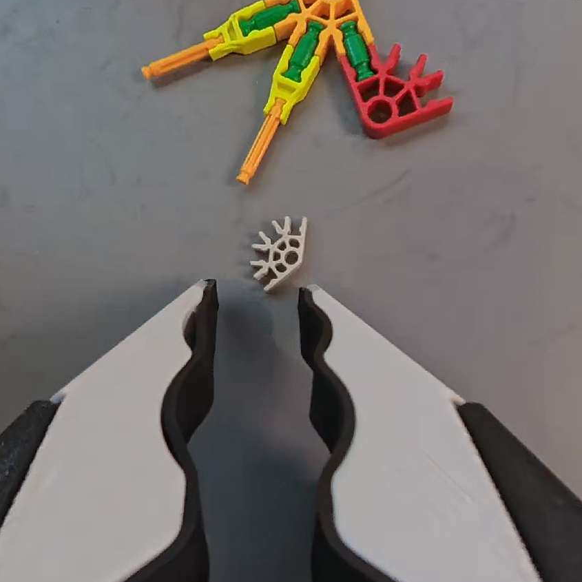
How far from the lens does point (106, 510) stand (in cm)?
7.1

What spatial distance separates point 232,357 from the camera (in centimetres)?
15.6

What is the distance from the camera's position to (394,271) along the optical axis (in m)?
0.15

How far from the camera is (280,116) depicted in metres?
0.16

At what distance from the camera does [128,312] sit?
0.16m

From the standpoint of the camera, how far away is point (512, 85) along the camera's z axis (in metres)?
0.16
